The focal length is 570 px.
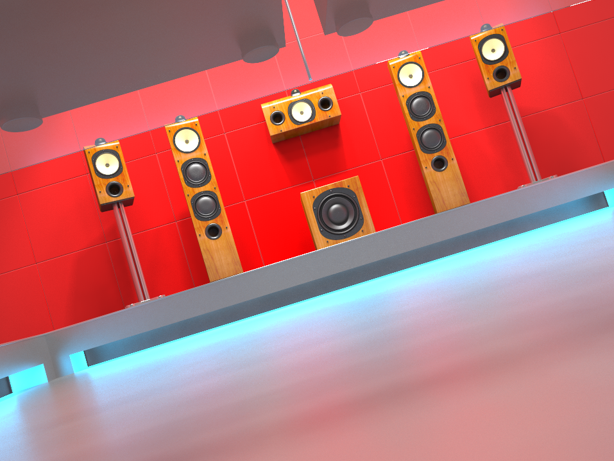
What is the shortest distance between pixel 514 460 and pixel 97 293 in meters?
3.88

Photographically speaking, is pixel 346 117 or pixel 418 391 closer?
pixel 418 391

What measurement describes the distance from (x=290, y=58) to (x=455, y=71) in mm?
3475

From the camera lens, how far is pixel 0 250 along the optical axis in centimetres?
394

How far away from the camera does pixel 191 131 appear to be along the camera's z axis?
345cm

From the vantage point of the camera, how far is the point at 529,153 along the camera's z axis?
11.4ft

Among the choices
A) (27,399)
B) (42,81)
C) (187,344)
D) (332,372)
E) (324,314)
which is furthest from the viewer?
(187,344)

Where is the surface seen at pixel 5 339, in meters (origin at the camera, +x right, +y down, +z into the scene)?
(-2.06, 0.75, 3.90)

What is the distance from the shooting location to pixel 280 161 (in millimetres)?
3989

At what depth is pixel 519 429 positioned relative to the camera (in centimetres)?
44

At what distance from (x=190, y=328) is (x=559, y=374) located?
9.70ft

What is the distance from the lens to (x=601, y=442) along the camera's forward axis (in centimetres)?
38

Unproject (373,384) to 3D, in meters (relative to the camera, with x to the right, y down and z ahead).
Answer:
(0.09, 0.20, 0.74)

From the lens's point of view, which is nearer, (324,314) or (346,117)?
(324,314)

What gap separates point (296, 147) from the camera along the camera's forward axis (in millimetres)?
3996

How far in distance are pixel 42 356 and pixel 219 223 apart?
3.91 feet

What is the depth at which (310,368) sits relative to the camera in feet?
3.27

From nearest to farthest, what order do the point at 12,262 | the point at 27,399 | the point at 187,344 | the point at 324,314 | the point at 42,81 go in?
1. the point at 42,81
2. the point at 324,314
3. the point at 27,399
4. the point at 187,344
5. the point at 12,262

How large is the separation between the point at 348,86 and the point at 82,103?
11.2 feet

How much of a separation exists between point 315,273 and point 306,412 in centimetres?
245

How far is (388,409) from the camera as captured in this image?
607 mm

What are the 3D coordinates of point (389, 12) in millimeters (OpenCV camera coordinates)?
(114, -303, 790)

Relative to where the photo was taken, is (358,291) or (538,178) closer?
(358,291)
